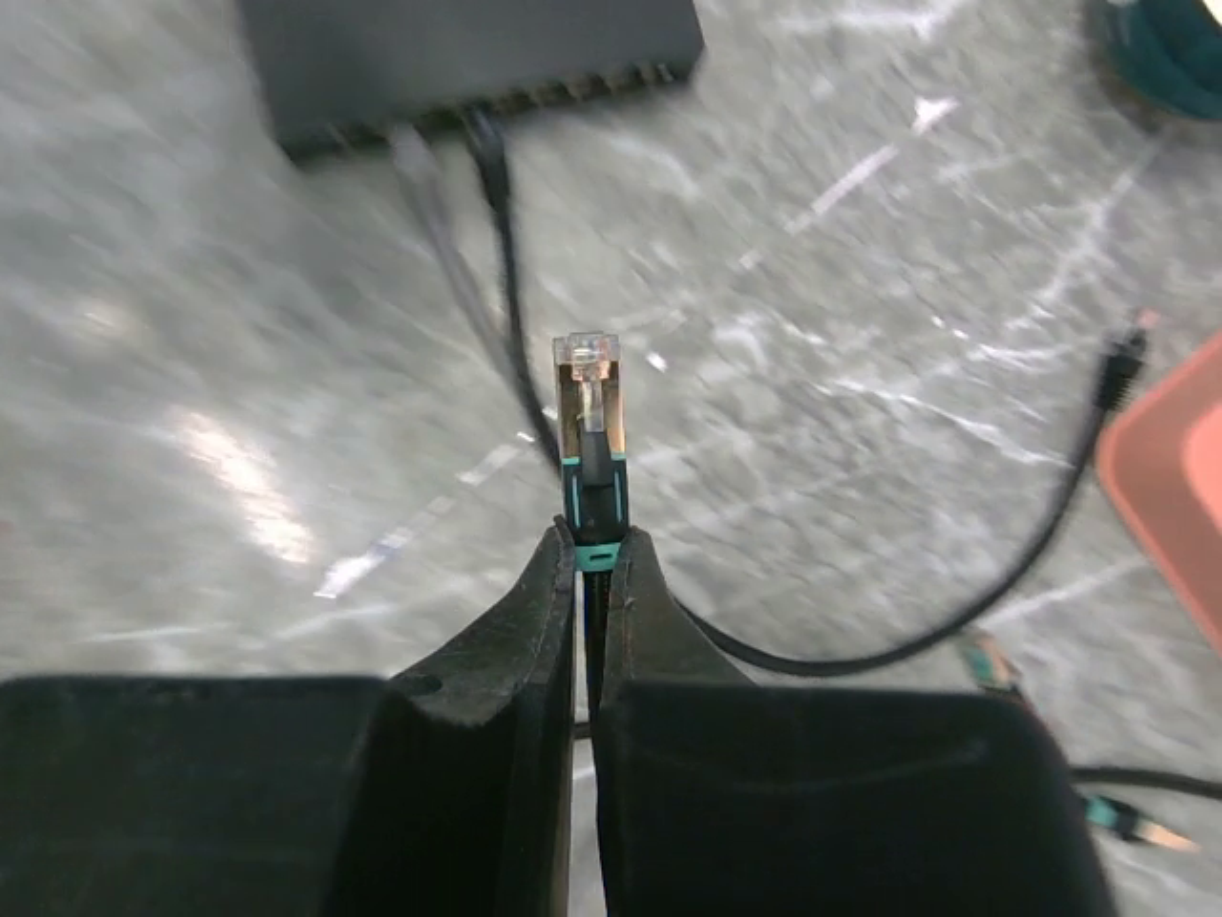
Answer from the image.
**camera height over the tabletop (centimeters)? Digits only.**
28.7

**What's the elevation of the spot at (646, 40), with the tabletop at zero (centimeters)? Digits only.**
2.6

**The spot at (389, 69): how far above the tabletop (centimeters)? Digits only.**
2.5

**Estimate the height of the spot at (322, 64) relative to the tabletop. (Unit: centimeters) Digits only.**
2.5

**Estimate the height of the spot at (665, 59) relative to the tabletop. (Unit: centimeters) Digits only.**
2.5

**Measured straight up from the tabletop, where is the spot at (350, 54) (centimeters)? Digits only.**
2.5

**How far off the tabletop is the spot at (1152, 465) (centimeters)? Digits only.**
2.4

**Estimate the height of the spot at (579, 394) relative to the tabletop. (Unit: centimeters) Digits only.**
15.0

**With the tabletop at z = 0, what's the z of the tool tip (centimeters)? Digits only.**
13.8

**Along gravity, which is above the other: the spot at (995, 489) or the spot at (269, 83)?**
spot at (269, 83)

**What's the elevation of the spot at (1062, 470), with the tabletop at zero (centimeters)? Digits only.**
0.0

